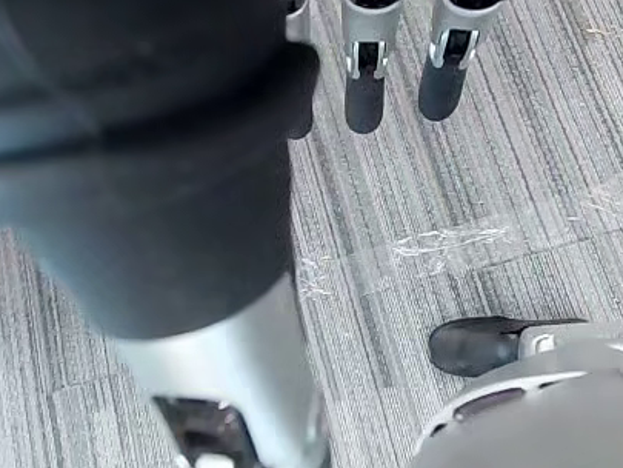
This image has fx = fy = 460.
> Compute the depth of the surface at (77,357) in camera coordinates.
Roughly 70.6 centimetres.
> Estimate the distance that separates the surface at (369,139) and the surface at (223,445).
59.6 centimetres
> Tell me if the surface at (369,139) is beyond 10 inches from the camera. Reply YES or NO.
YES
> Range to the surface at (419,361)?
Approximately 57.9 centimetres.
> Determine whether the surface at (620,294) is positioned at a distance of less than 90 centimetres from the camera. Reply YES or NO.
YES
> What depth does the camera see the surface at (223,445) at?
I'd estimate 6.3 centimetres.
